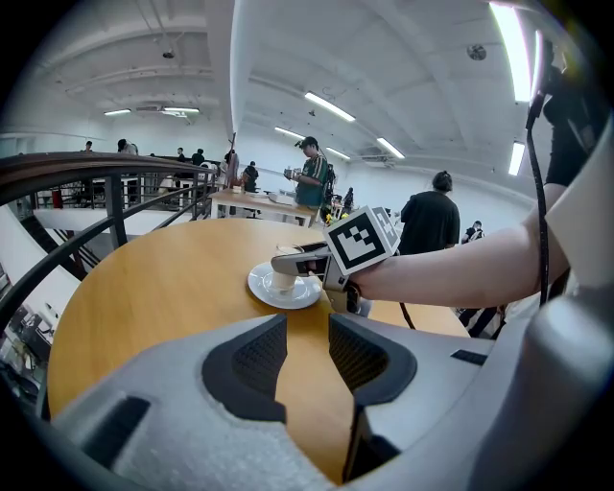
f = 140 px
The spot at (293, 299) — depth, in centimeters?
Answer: 25.9 cm
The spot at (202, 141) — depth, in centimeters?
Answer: 348.9 cm
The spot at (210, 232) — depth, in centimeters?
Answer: 43.5 cm
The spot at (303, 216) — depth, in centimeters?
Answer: 140.8 cm
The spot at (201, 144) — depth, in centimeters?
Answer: 351.8 cm
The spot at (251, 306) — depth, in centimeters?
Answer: 22.6 cm
